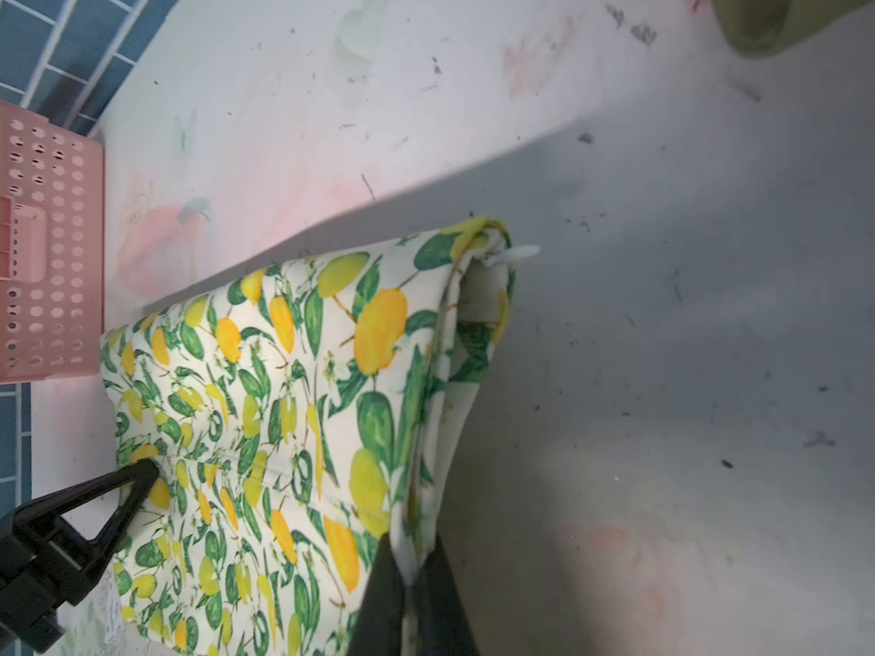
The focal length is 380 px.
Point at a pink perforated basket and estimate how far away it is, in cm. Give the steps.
Position in the image: (30, 185)
Edge pixels: (24, 381), (32, 112)
Size in the image = √((32 − 24)² + (381 − 112)²) = 269 px
Actual size ≈ 24.1 cm
Depth = focal length × actual size / size in the image = 380 × 24.1 / 269 = 34.0 cm
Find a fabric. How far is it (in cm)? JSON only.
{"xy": [293, 391], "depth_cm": 16.3}
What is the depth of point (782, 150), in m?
0.105
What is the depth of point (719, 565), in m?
0.110
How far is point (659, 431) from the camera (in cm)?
12.0
